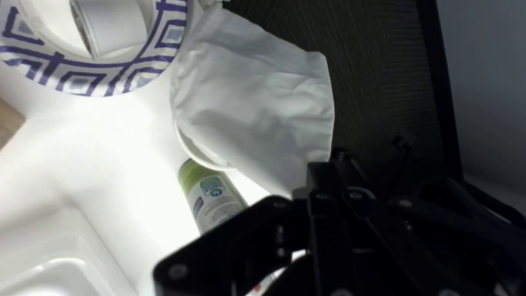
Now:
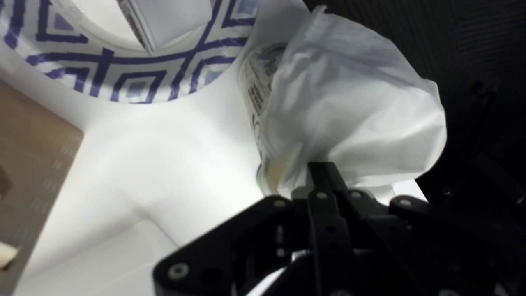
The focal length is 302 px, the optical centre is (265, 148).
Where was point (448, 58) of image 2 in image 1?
[373, 113]
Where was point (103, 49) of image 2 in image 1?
[56, 52]
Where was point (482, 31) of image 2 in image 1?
[398, 94]
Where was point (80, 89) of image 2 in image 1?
[31, 77]
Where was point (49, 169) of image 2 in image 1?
out of view
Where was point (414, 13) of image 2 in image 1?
[343, 74]
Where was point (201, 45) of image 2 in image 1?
[137, 59]
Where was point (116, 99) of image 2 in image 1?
[61, 89]
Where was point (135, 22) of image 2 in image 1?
[85, 33]
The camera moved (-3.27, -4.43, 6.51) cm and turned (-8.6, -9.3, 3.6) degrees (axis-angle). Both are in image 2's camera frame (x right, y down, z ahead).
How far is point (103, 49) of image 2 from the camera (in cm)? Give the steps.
In image 1: (56, 52)
Lens distortion: small
With the camera's turn undone = (56, 52) rotated by (8.6, 9.3, -3.6) degrees = (106, 23)
Parallax in y = 23 - 49 = -26 px
Pixels from centre = 23 - 148 = -125 px
Depth = (focal length * move down - pixels from centre * move ahead) / parallax = (302 * (-4.43) - (-125) * 6.51) / (-26) = (-1337.86 - (-813.75)) / (-26) = -524.11 / (-26) = 20.2 cm
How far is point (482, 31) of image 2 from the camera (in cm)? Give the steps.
In image 1: (398, 94)
Lens distortion: small
With the camera's turn undone = (398, 94) rotated by (8.6, 9.3, -3.6) degrees = (464, 27)
Parallax in x = 464 - 482 = -18 px
Pixels from centre = 464 - 265 = 199 px
Depth = (focal length * move right - pixels from centre * move ahead) / parallax = (302 * (-3.27) - 199 * 6.51) / (-18) = (-987.54 - 1295.49) / (-18) = -2283.03 / (-18) = 126.8 cm
